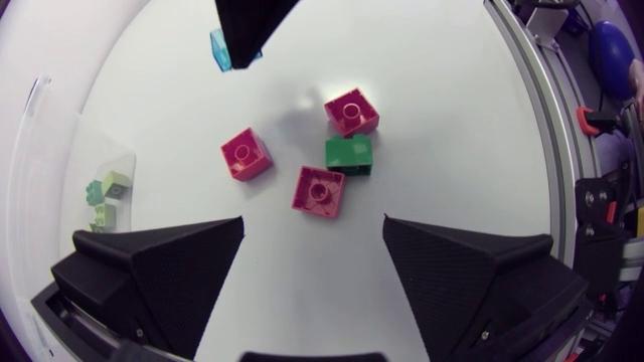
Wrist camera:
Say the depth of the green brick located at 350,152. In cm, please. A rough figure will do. About 15 cm.
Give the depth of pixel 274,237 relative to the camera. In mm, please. 177 mm or so.
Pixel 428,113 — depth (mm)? It's roughly 179 mm from the lens.
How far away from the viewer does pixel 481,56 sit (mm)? It's roughly 182 mm from the lens.
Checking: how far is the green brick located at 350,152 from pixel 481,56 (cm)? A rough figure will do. Roughly 20 cm.
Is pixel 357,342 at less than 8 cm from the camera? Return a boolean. False
